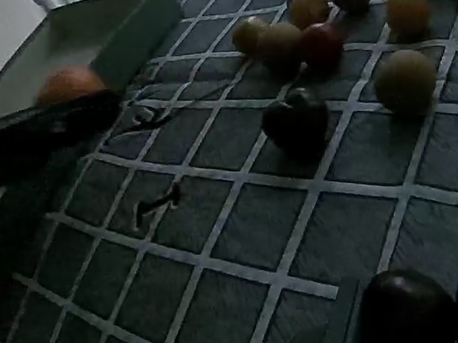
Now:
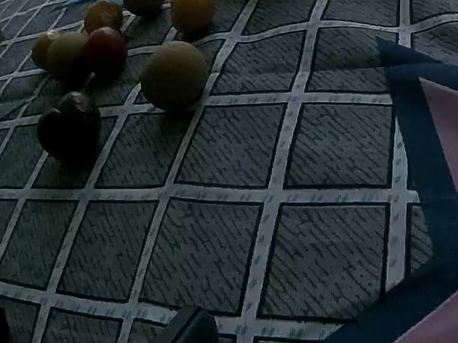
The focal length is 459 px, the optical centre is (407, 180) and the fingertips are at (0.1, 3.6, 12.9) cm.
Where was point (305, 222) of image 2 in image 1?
out of view
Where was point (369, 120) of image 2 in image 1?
out of view
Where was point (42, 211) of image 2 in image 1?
[265, 196]
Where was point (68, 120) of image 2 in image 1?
[299, 115]
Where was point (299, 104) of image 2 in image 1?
out of view
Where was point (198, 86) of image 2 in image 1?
[428, 93]
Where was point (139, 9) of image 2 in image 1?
[345, 3]
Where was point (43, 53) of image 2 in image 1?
[253, 43]
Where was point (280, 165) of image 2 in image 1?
out of view
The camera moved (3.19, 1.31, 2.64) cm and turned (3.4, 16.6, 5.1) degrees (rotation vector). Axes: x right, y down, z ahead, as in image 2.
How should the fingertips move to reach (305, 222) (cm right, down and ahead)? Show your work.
Same point in image 1: out of view, so can't triangulate
Depth: about 13.5 cm
Right of the camera = (x - centre x) * depth / focal length = (305 - 407) * 13.5 / 459 = -3.0 cm
Down from the camera = (y - centre y) * depth / focal length = (222 - 180) * 13.5 / 459 = 1.2 cm
Offset = (right, down, depth) - fingertips = (-3.0, 1.2, 13.5) - (0.1, 3.6, 12.9) = (-3.1, -2.4, 0.6) cm
Between the fingers? no
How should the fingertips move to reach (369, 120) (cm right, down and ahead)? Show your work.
Same point in image 1: out of view, so can't triangulate
Depth: about 15.8 cm
Right of the camera = (x - centre x) * depth / focal length = (369 - 407) * 15.8 / 459 = -1.3 cm
Down from the camera = (y - centre y) * depth / focal length = (120 - 180) * 15.8 / 459 = -2.1 cm
Offset = (right, down, depth) - fingertips = (-1.3, -2.1, 15.8) - (0.1, 3.6, 12.9) = (-1.4, -5.7, 2.9) cm
Between the fingers? no
